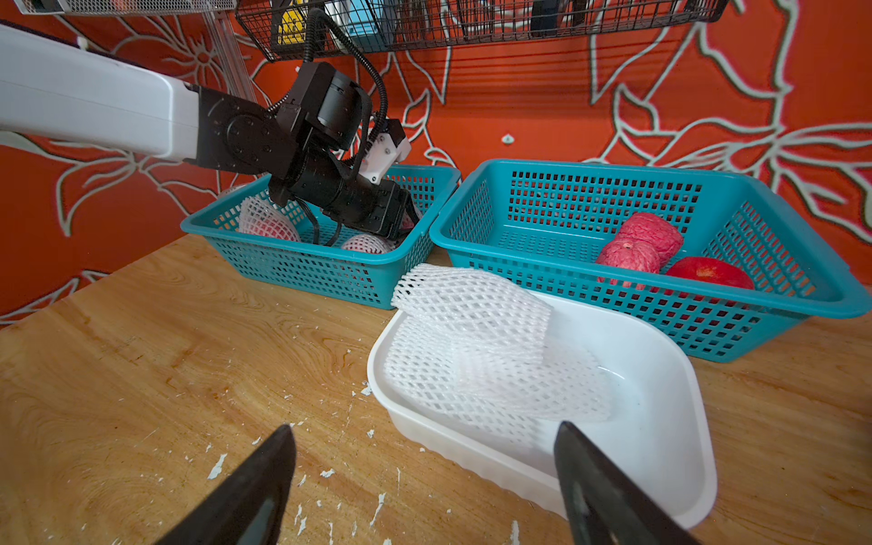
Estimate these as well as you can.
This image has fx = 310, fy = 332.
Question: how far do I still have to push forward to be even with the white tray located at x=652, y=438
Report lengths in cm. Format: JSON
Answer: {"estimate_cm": 10.3}

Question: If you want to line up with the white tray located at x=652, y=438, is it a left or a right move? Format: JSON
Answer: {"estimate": "right"}

